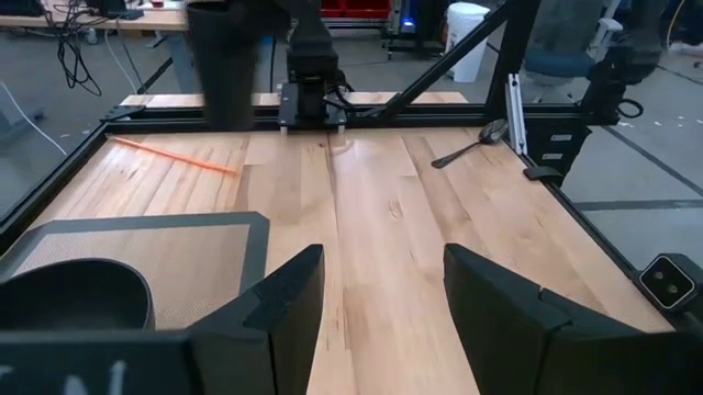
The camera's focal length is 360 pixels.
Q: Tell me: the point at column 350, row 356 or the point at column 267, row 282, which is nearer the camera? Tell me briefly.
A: The point at column 267, row 282 is in front.
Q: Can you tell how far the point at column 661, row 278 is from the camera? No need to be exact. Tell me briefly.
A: Roughly 379 millimeters.
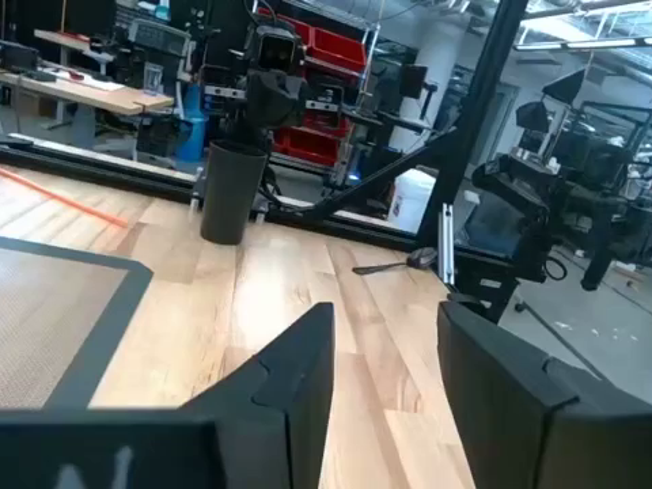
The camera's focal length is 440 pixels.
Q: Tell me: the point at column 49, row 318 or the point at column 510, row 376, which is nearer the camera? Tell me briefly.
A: The point at column 510, row 376 is in front.
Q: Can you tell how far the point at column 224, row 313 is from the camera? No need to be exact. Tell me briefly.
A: Roughly 460 millimeters.
